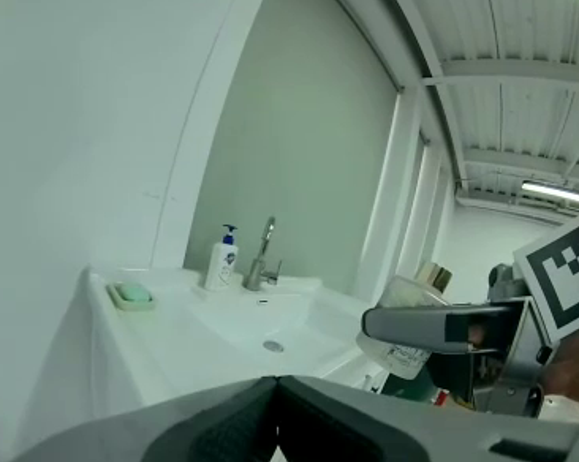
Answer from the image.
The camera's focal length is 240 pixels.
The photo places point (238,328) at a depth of 26.8 inches.
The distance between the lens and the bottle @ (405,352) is 6.7 inches.
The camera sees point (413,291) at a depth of 7.2 inches.
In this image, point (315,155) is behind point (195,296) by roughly 26.0 inches.
